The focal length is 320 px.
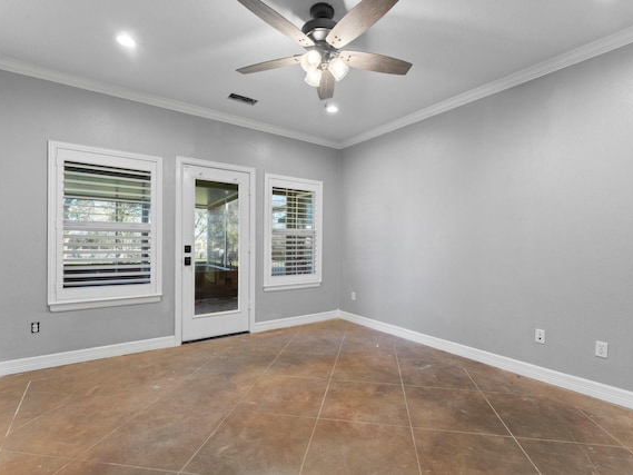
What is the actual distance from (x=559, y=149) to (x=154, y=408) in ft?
13.0

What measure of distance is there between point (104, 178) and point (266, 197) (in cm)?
188

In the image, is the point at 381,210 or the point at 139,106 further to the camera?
the point at 381,210

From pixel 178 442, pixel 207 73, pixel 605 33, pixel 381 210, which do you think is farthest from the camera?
pixel 381 210

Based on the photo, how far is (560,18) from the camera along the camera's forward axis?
2.29 metres

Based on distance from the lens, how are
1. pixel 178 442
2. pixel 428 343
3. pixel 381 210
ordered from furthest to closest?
pixel 381 210, pixel 428 343, pixel 178 442

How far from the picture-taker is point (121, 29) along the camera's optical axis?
2.57 metres

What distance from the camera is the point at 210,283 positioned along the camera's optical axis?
165 inches

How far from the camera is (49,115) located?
3248 millimetres

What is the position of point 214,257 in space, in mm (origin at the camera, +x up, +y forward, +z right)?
(-257, 4175, -1304)

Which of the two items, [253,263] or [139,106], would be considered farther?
[253,263]

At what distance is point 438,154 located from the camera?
12.5ft

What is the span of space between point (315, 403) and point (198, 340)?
2092 mm

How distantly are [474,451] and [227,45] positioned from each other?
3.44 m

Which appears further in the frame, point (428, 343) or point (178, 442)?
point (428, 343)

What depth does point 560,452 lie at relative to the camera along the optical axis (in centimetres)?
188

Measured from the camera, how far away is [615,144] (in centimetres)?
249

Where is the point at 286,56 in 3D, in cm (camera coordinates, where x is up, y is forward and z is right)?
(161, 288, -26)

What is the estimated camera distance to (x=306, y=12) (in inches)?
90.7

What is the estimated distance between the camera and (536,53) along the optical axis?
107 inches

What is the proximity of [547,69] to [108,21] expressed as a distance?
12.0ft

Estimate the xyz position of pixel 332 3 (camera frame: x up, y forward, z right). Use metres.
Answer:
(1.59, 2.20, 0.11)

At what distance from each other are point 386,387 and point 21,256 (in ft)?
11.7
